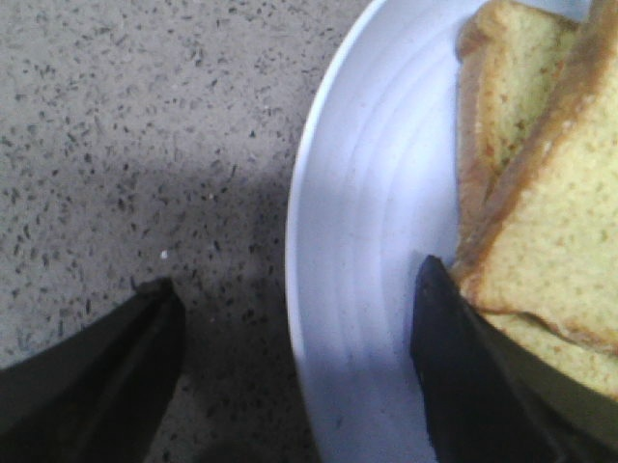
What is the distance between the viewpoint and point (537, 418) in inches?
2.70

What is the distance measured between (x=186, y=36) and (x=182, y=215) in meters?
0.058

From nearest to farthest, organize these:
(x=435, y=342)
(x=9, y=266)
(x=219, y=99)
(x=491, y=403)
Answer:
1. (x=491, y=403)
2. (x=435, y=342)
3. (x=9, y=266)
4. (x=219, y=99)

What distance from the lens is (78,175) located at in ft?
0.441

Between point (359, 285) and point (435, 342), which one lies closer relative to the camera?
point (435, 342)

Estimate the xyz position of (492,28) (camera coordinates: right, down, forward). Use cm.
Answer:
(5.3, -5.2, 13.7)

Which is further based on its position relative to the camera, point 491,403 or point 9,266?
point 9,266

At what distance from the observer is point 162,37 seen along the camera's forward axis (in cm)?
14.8

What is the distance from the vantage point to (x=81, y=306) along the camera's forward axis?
127 millimetres

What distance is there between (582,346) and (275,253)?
82 mm

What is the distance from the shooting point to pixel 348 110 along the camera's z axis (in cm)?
12.8

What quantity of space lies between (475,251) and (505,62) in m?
0.058

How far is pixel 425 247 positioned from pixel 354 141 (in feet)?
0.125

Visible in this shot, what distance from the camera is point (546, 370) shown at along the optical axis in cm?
7.7

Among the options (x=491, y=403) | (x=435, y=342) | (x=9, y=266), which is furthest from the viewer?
(x=9, y=266)

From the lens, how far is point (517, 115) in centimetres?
13.1

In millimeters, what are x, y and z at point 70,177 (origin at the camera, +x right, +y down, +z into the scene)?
(-67, -9, 134)

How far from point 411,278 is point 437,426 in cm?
4.6

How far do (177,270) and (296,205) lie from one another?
4.5 centimetres

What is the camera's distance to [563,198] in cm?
10.4

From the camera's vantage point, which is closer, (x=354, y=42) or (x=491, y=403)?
(x=491, y=403)

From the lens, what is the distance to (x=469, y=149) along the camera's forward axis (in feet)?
0.450

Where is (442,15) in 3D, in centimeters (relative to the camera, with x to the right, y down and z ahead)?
(4.0, -5.8, 14.2)
